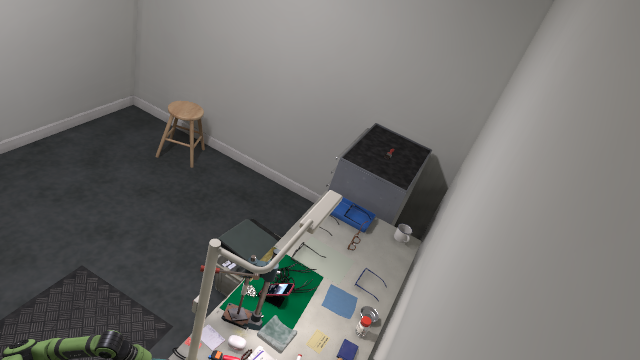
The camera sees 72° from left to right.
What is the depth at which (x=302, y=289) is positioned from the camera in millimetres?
2072

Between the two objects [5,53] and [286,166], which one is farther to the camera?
[286,166]

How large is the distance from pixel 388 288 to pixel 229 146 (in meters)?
2.32

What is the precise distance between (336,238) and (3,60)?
8.483ft

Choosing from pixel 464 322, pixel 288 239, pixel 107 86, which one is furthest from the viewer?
pixel 107 86

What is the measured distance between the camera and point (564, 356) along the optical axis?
0.30m

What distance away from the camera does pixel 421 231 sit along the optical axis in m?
3.58

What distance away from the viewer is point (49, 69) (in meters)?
3.37

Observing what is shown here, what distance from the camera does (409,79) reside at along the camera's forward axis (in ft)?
10.15

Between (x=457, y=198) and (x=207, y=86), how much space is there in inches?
104.94

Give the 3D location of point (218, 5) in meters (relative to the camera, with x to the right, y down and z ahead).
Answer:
(-0.802, -1.378, 3.497)

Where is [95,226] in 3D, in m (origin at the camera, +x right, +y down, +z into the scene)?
(-1.535, 0.318, 3.026)

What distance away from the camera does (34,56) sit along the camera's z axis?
3210 mm

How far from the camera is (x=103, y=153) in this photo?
3.65 meters

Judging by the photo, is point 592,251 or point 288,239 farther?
point 288,239

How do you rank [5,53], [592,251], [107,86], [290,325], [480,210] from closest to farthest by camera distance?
[592,251] < [480,210] < [290,325] < [5,53] < [107,86]

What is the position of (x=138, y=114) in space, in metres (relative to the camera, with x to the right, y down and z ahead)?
(-1.744, -0.629, 4.253)

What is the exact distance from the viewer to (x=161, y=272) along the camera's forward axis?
2875mm

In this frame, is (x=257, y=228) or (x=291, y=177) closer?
(x=257, y=228)

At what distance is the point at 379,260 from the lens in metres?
2.42

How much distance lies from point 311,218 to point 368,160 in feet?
4.44

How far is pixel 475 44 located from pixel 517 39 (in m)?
0.24

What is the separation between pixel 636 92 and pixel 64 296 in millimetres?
2871
